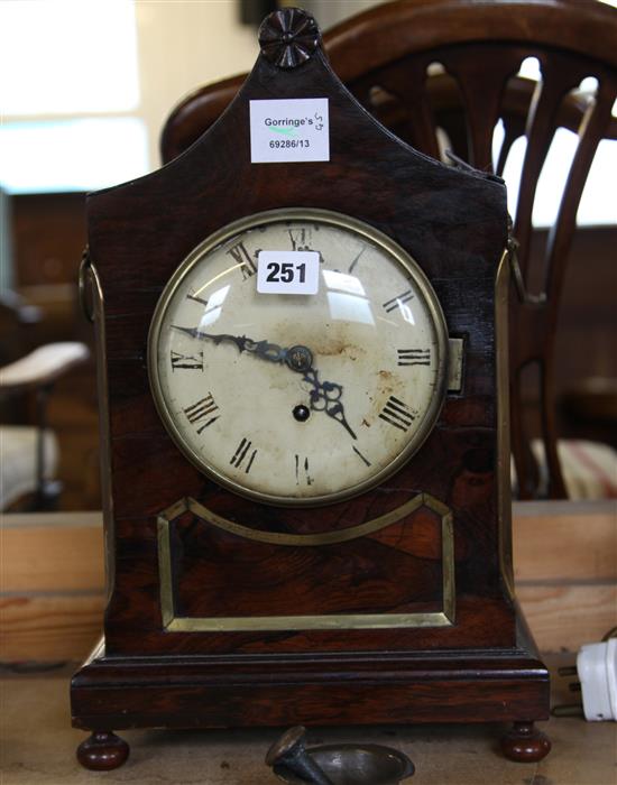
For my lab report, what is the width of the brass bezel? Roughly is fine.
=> Roughly 19cm
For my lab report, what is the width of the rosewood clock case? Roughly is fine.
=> Roughly 26cm
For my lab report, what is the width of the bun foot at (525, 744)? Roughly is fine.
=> Roughly 3cm
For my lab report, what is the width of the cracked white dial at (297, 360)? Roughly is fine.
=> Roughly 19cm
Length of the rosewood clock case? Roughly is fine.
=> Roughly 46cm
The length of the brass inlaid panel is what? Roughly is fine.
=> Roughly 19cm
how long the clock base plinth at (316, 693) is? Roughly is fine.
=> Roughly 31cm
